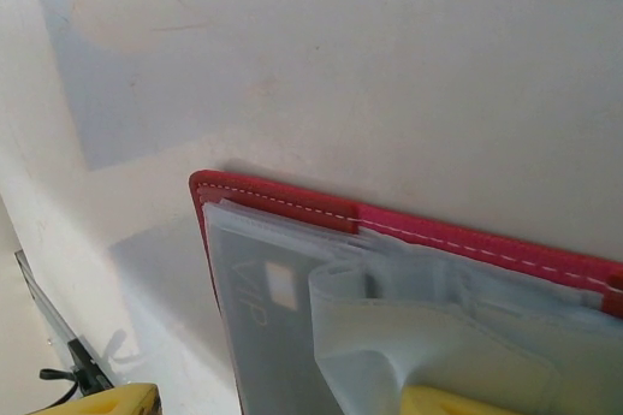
Would the fingertips undershoot the level of the grey card near (274, 332) were the gripper moved 50 mm forward along its axis? Format: JSON Answer: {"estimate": false}
The gripper should line up with the open red holder near (289, 206). Does that mean moving down or up in the image? Format: JSON Answer: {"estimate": "up"}
To drag the grey card near (274, 332) across to the open red holder near (289, 206), does it go up or down in the image? Format: JSON Answer: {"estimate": "up"}
